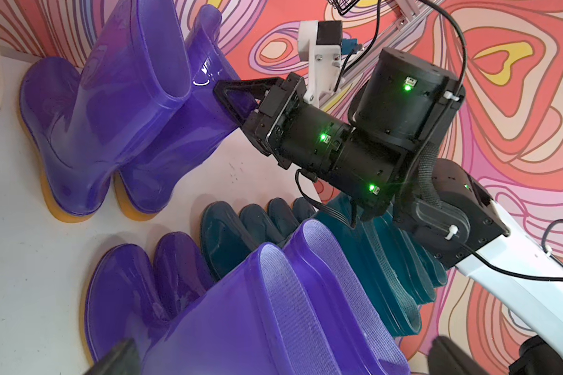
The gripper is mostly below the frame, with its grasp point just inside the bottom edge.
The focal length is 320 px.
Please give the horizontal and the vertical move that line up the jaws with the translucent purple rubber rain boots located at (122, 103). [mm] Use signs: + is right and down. -141, -16
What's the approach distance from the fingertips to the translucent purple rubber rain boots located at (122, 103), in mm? 213
